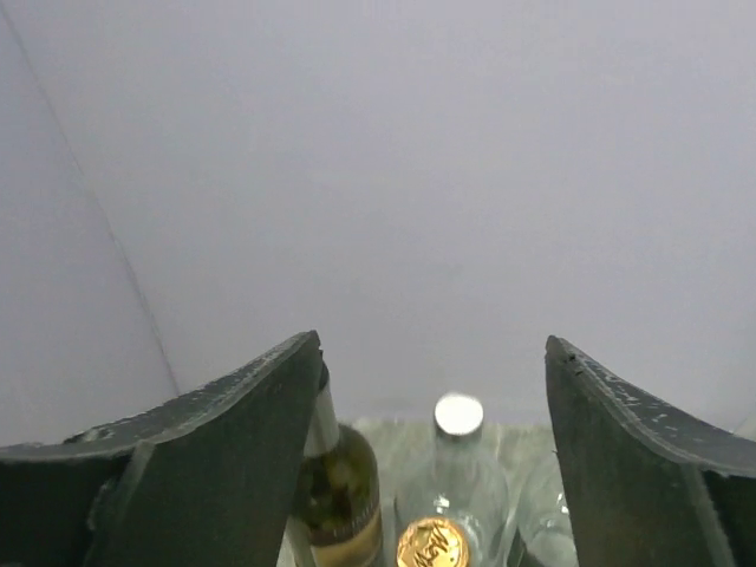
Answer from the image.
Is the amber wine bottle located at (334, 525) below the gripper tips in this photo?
yes
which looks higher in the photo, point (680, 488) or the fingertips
the fingertips
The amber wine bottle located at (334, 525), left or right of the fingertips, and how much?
7.4 cm left
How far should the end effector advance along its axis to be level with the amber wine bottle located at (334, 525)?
1.0 cm
